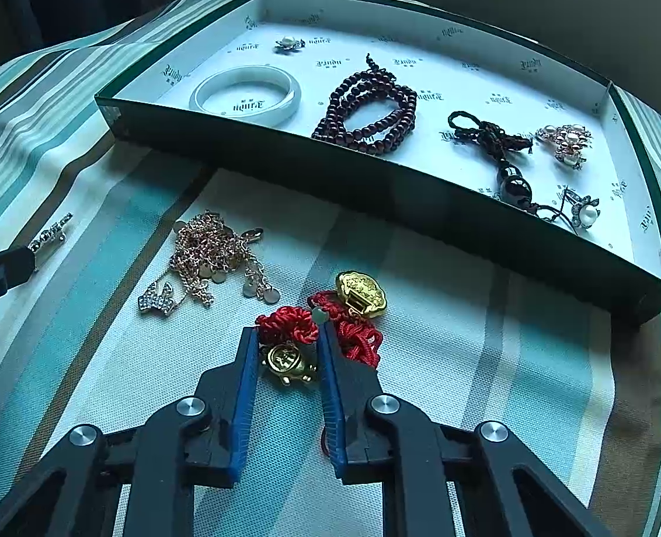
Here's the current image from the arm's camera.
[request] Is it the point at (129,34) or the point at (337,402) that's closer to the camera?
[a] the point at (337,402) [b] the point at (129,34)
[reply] a
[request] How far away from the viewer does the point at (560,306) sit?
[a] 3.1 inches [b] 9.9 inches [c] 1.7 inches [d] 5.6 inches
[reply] d
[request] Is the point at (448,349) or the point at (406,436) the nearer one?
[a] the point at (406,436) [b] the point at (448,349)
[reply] a
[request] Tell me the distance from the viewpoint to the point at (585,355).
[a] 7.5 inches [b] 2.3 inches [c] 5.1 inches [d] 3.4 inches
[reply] c
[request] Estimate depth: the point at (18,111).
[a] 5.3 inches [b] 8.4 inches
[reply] b
